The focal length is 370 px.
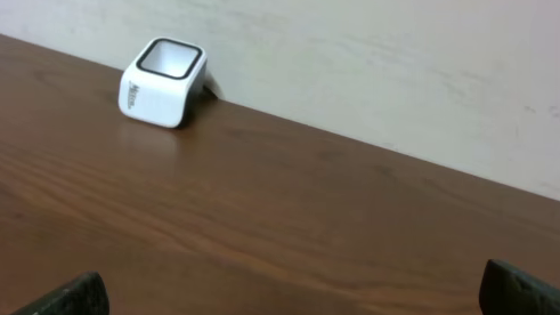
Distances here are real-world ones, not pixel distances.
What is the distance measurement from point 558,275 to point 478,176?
21.5 centimetres

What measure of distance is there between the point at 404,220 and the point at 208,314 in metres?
0.27

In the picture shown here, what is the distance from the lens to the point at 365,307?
1.037 ft

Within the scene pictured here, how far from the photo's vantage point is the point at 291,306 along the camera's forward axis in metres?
0.30

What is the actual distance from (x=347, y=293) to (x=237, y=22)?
42.7cm

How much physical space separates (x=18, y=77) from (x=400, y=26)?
21.69 inches

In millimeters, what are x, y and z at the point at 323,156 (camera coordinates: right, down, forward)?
(63, -1, 539)

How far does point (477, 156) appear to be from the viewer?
59.3cm

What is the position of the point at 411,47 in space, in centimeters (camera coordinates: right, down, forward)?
(19.2, -16.1, 53.8)

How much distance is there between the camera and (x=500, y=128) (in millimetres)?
565

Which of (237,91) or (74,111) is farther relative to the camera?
(237,91)

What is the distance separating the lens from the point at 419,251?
0.40 metres

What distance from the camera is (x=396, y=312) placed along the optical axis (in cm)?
31.9

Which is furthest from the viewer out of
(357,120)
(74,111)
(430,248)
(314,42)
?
(357,120)

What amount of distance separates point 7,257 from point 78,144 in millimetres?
173

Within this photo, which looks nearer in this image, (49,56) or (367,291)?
(367,291)

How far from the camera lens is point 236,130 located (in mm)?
547

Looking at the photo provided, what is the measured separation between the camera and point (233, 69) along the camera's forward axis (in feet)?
1.99

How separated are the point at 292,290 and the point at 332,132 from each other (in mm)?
351

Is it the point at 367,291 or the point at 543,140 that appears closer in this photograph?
the point at 367,291

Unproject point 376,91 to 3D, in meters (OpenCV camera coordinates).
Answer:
(0.152, -0.102, 0.576)

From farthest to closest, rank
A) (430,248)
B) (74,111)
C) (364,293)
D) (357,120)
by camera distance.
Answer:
1. (357,120)
2. (74,111)
3. (430,248)
4. (364,293)

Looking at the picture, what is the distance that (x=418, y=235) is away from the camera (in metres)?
0.42
